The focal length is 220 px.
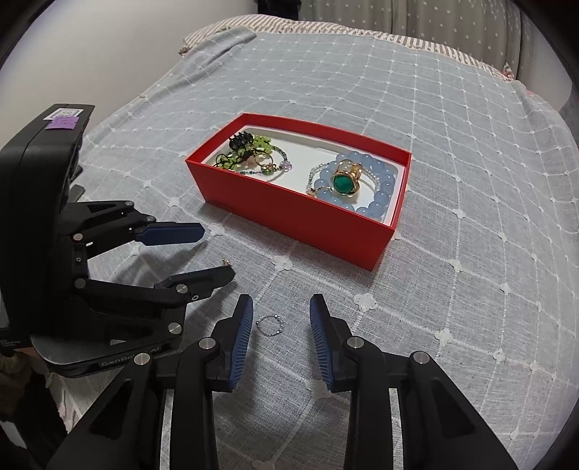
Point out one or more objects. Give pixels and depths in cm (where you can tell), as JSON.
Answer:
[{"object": "grey checked quilt", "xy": [452, 253], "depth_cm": 16.3}, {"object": "thin silver bead ring", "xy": [269, 325]}, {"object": "box", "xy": [297, 213], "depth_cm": 15.6}]

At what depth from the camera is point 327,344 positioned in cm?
8.1

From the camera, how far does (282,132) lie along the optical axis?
0.205 m

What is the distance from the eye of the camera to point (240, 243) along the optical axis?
0.192 meters

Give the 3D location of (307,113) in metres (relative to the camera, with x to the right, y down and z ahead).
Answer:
(0.040, -0.213, 0.316)

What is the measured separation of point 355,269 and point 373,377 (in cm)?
11.4

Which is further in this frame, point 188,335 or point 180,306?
point 188,335

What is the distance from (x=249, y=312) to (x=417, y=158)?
0.279 metres

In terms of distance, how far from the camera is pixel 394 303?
0.478 ft

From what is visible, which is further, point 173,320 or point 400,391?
point 173,320

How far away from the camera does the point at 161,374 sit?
6.1cm

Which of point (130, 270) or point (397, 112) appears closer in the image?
point (130, 270)

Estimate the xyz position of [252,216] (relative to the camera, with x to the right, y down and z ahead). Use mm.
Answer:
(-26, -24, 194)

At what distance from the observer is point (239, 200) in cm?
18.5

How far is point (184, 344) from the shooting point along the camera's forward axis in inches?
5.64

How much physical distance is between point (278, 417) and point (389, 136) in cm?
34.9

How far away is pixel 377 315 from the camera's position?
143 mm

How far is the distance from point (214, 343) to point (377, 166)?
0.568ft
